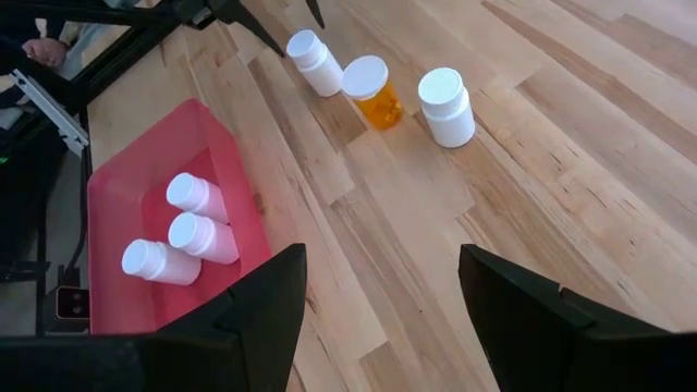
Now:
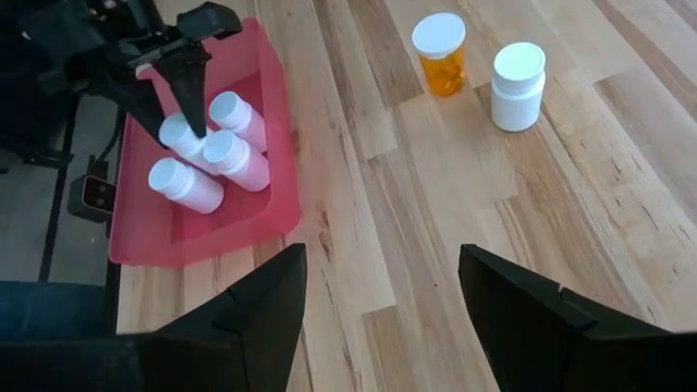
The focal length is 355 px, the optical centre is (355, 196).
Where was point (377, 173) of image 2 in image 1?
[341, 216]
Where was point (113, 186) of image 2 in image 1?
[87, 289]
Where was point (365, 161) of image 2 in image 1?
[328, 207]
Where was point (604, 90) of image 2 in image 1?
[527, 91]
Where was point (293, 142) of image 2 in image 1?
[256, 205]
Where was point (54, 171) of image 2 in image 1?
[33, 282]
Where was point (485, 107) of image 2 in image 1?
[426, 130]
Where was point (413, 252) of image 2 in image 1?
[392, 284]
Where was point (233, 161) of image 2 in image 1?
[200, 241]
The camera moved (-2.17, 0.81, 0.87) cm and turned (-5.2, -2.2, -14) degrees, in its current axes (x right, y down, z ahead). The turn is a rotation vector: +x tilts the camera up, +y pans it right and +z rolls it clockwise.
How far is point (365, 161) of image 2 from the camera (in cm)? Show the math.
Match in image 1: (328, 207)
Lens distortion: small
Corrected for the turn = (328, 207) rotated by (5.2, 2.2, 14) degrees = (344, 170)
Disparity in x = 344 - 365 = -21 px
Pixels from centre = 344 - 355 = -11 px
Depth = (focal length * move right - pixels from centre * move ahead) / disparity = (355 * (-2.17) - (-11) * 0.87) / (-21) = (-770.35 - (-9.57)) / (-21) = -760.78 / (-21) = 36.2 cm
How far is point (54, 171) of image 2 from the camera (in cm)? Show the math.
Match in image 1: (33, 282)
Lens distortion: small
Corrected for the turn = (33, 282) rotated by (5.2, 2.2, 14) degrees = (52, 172)
Disparity in x = 52 - 54 = -2 px, too small to triangulate
Depth ~ 204.0 cm
